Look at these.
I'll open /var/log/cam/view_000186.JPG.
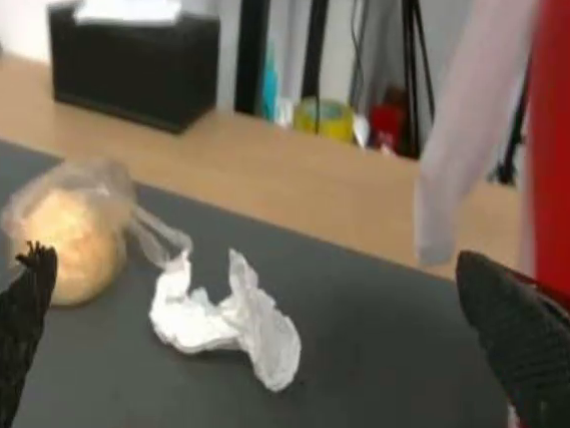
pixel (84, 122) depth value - 63cm
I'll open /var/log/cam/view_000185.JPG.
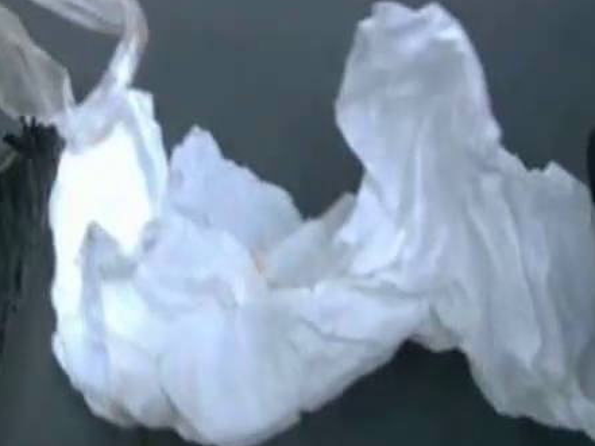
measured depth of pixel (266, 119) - 17cm
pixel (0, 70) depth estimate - 17cm
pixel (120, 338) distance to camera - 12cm
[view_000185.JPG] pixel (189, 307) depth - 12cm
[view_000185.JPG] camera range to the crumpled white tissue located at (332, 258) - 13cm
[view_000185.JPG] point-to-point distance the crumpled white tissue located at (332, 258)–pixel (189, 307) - 3cm
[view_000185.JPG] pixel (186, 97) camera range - 18cm
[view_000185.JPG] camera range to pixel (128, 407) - 12cm
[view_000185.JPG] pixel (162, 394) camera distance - 12cm
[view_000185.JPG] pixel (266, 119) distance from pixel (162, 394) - 7cm
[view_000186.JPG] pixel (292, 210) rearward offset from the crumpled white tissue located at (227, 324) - 21cm
